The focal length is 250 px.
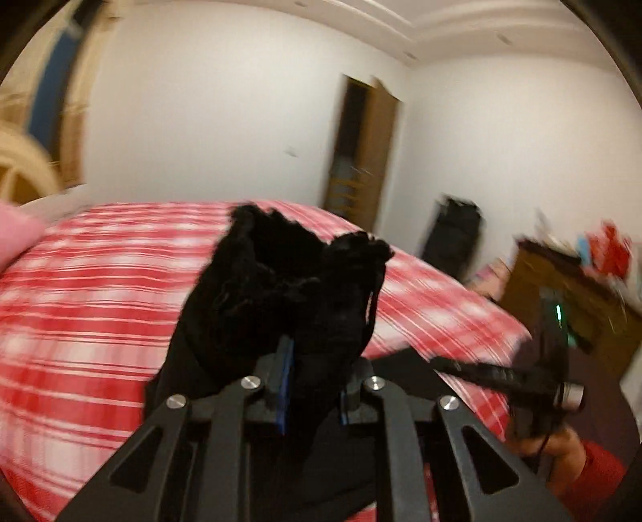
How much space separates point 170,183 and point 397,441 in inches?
88.33

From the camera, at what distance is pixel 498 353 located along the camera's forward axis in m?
0.40

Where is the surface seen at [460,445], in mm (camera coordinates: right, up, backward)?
(41, -48, -47)

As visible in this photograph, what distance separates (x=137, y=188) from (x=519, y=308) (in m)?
2.85

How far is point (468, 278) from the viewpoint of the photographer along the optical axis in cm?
201.2

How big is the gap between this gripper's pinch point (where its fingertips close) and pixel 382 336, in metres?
0.31

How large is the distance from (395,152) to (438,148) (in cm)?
66.7

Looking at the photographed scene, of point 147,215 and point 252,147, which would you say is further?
point 252,147

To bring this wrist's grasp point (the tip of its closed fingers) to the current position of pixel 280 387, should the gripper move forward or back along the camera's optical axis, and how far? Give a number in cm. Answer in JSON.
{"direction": "back", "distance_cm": 5.5}

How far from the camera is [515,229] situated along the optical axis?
5.157 feet

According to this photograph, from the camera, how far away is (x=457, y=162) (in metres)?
2.04

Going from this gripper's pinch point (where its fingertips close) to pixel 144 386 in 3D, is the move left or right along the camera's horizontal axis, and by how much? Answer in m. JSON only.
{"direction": "left", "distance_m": 0.199}

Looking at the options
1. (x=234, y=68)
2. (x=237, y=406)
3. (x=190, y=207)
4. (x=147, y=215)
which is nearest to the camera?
(x=237, y=406)

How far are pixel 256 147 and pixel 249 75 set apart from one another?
770mm

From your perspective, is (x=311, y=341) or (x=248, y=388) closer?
(x=248, y=388)

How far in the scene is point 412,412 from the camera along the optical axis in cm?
6.8

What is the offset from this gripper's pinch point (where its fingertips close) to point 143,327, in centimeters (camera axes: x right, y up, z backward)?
(-26.2, -4.7, -17.6)

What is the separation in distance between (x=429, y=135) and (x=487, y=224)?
4.130 feet

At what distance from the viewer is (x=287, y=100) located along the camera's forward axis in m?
2.00

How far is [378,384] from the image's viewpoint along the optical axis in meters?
0.08

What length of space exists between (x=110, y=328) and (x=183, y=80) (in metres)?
2.22

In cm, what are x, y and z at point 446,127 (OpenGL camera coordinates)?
(146.6, 161.1, -206.0)

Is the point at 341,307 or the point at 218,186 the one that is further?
the point at 218,186

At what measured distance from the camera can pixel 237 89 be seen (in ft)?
5.63

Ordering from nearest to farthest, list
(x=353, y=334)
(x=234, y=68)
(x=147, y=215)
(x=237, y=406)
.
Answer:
(x=237, y=406) → (x=353, y=334) → (x=147, y=215) → (x=234, y=68)

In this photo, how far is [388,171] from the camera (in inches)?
113.60

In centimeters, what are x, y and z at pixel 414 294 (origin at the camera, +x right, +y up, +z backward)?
(26.6, -5.3, -60.9)
